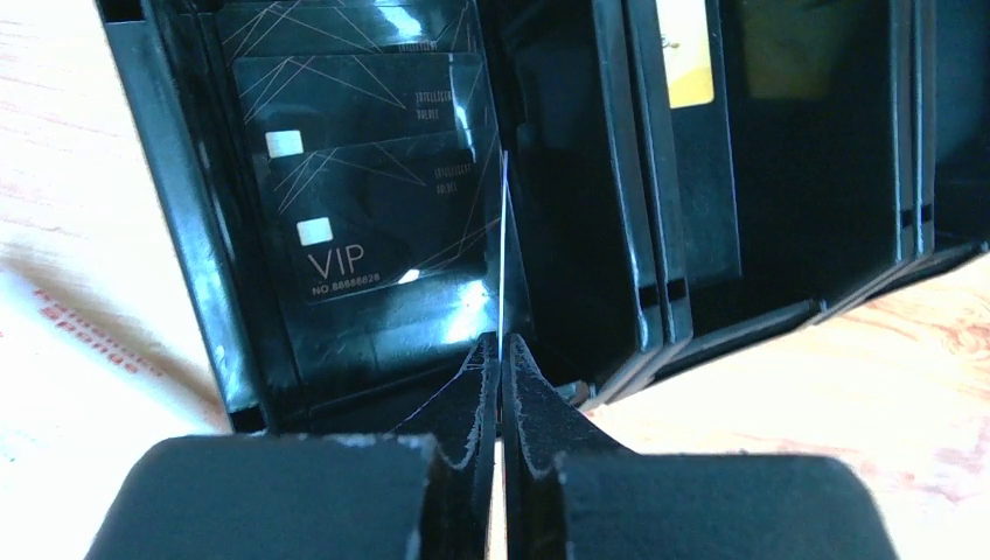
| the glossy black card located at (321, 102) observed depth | 0.175m |
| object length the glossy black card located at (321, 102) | 0.088m |
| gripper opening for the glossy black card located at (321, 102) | 0.030m |
